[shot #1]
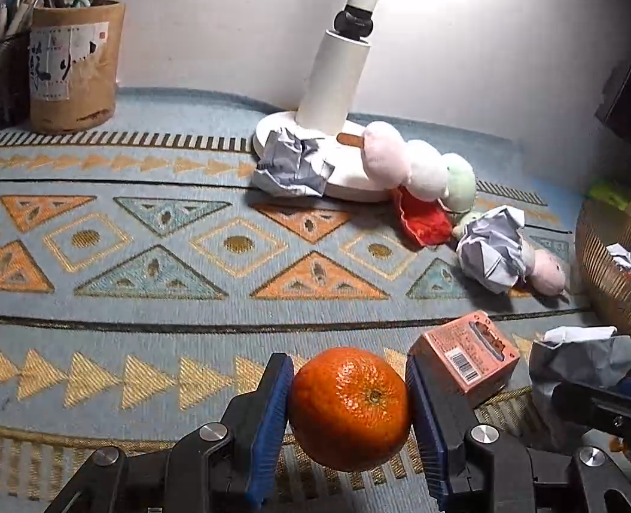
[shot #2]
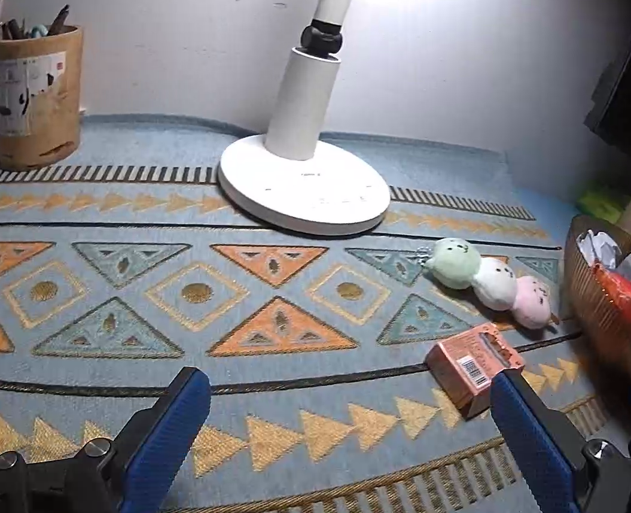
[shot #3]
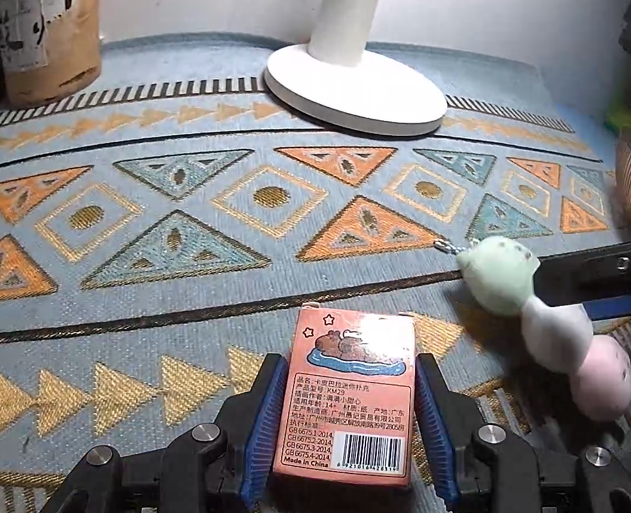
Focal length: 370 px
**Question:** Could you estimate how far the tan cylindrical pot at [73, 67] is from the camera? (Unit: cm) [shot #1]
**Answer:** 23.7

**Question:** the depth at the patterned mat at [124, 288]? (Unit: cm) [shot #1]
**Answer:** 17.8

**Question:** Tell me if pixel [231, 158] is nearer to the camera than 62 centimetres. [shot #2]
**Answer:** Yep.

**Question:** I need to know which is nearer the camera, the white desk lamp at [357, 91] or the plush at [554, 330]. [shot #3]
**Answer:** plush

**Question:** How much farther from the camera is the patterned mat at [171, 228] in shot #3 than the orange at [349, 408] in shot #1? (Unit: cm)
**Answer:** 7.4

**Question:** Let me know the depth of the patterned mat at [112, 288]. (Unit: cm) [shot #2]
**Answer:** 19.5

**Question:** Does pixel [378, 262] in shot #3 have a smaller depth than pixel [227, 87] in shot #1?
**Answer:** Yep.

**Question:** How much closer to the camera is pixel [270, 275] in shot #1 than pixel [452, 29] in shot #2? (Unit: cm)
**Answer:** 13.6

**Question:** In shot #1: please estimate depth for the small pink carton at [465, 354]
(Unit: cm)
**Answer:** 17.9

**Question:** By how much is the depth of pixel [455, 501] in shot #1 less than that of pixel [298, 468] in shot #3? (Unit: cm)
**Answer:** 3.0

